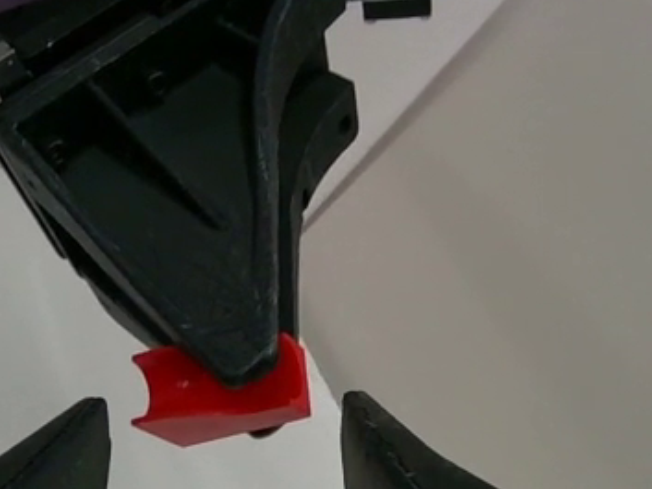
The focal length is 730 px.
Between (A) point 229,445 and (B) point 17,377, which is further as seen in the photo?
(A) point 229,445

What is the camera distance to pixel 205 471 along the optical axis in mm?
611

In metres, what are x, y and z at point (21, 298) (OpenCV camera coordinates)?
(-0.268, 0.046, 0.617)

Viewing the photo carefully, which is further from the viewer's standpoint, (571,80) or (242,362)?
(571,80)

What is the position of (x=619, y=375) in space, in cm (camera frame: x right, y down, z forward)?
(27.2, 12.3, 69.9)

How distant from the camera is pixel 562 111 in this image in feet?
2.701

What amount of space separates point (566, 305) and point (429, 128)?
297 millimetres

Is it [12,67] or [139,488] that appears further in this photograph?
[139,488]

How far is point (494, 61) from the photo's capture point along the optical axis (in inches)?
35.57

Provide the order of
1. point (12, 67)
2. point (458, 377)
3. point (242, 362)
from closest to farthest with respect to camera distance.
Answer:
1. point (242, 362)
2. point (12, 67)
3. point (458, 377)

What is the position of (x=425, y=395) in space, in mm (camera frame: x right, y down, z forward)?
(112, 172, 828)

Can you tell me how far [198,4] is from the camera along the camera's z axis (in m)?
0.180

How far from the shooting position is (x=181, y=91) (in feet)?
0.596

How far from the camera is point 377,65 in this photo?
0.908 metres

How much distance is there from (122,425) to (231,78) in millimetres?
467

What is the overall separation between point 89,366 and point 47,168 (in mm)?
493

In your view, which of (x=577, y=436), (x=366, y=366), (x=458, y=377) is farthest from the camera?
(x=366, y=366)

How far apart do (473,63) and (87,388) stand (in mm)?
602

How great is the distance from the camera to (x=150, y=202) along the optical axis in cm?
16.1

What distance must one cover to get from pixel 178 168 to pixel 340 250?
0.813 meters

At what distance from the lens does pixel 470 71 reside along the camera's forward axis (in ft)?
3.026

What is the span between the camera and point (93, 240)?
0.500 ft

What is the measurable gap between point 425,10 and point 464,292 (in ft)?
2.015
